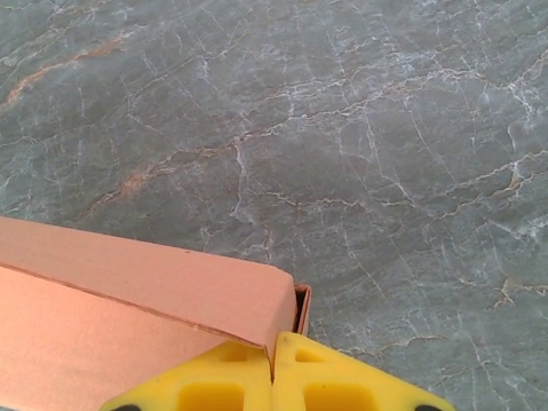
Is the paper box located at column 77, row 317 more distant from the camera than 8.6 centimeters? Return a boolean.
true
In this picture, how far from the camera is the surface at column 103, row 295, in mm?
Maybe 102 millimeters.
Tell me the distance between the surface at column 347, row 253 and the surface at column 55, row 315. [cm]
That's roughly 14 centimeters.
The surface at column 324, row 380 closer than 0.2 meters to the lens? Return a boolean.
true
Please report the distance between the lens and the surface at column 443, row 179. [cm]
Depth: 22 centimeters.
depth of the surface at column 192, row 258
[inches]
About 5 inches from the camera.
